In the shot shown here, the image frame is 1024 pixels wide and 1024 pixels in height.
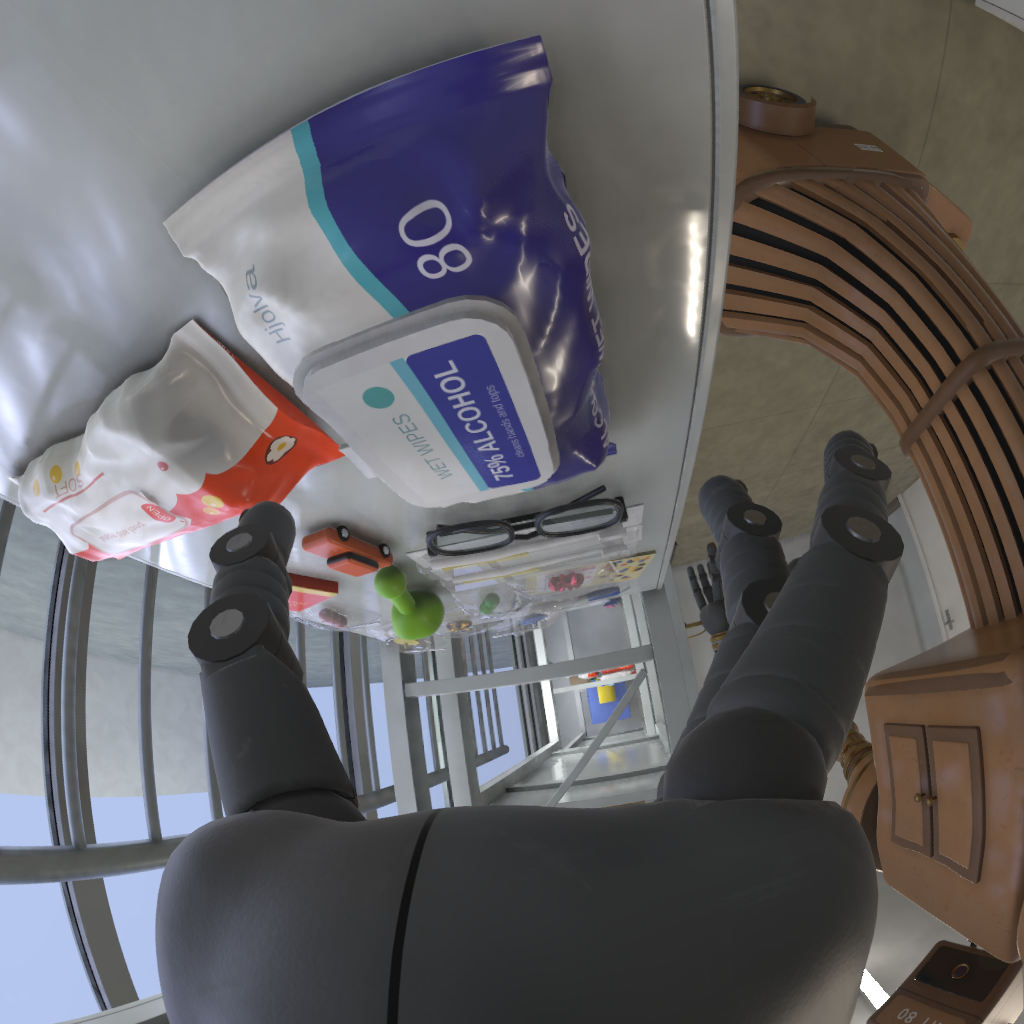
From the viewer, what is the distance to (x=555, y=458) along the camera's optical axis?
168 mm

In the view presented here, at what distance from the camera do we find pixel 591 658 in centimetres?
61.4

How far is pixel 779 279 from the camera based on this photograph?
0.533m

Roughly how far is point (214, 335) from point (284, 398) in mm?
43

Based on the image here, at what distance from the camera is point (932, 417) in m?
0.412

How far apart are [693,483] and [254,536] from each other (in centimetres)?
199.5

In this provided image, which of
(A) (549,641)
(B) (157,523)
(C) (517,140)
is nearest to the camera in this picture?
(C) (517,140)

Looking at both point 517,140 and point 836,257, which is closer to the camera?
point 517,140

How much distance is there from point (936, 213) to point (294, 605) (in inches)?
43.99

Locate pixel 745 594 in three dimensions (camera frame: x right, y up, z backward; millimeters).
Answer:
(49, -17, -87)

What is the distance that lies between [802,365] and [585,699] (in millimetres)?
2568

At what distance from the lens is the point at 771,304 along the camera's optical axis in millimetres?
582

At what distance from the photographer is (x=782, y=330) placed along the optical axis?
24.50 inches

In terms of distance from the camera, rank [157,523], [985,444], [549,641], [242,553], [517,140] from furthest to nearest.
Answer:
[549,641]
[985,444]
[157,523]
[242,553]
[517,140]

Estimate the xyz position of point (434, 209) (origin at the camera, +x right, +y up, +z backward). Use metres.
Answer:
(-0.016, 0.063, -0.081)

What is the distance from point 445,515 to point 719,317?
204 mm

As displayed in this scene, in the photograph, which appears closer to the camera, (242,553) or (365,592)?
(242,553)

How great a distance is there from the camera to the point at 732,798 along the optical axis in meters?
0.034

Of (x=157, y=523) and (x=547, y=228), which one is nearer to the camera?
(x=547, y=228)

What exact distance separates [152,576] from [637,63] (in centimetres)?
65.3

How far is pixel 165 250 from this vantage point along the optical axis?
9.6 centimetres

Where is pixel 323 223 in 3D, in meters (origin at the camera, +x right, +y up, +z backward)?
(-0.042, 0.064, -0.082)

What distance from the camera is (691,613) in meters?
3.048
